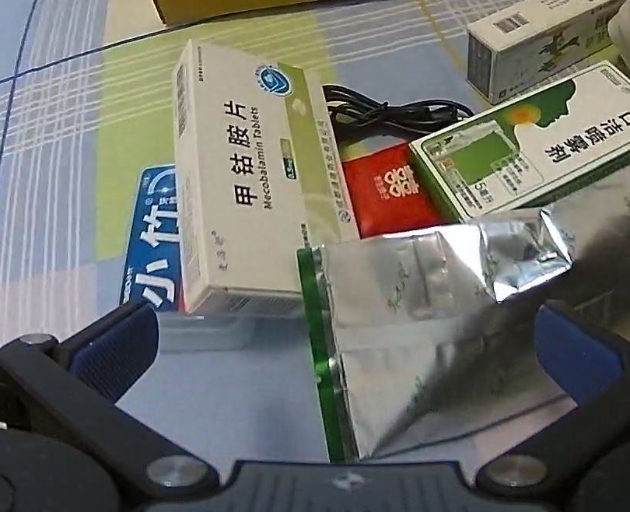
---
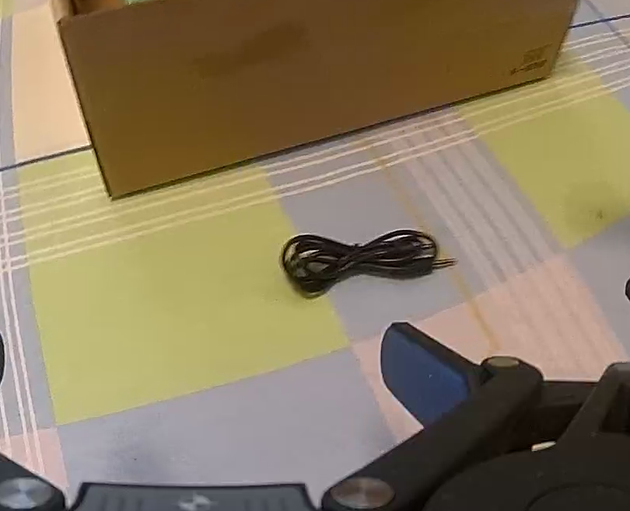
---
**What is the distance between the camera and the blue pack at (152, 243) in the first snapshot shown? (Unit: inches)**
9.5 inches

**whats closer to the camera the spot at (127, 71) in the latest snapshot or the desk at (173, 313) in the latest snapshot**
the spot at (127, 71) in the latest snapshot

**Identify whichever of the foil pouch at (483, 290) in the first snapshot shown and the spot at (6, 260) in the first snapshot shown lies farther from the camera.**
the spot at (6, 260) in the first snapshot shown

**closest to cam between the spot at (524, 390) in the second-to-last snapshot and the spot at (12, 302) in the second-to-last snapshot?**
the spot at (524, 390) in the second-to-last snapshot

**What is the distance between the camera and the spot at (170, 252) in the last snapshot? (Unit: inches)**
12.1 inches

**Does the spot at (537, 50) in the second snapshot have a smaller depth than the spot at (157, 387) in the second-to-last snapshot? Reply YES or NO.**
NO

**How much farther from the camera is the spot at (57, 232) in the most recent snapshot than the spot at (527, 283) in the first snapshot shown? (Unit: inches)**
4.8 inches

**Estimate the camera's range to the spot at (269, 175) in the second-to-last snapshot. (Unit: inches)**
9.1 inches

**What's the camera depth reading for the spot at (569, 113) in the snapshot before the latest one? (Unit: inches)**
9.6 inches

